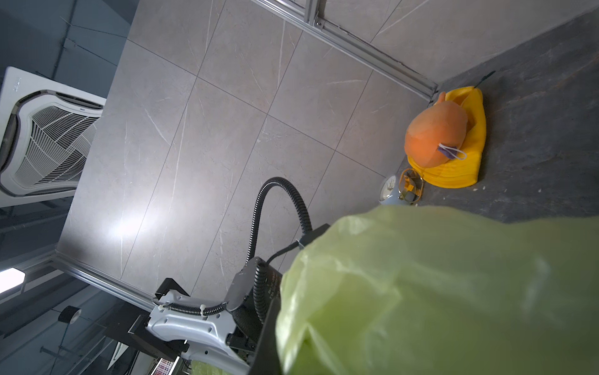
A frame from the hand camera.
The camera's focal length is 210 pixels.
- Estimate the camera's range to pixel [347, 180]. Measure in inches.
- About 28.4 inches.
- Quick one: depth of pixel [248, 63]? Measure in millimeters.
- About 664 millimeters.
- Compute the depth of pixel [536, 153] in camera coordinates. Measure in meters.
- About 0.308 meters.
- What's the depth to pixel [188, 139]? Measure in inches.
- About 26.5 inches.
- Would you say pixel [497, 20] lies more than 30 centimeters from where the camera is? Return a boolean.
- True
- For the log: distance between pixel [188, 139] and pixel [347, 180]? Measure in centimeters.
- About 54.0 centimeters.
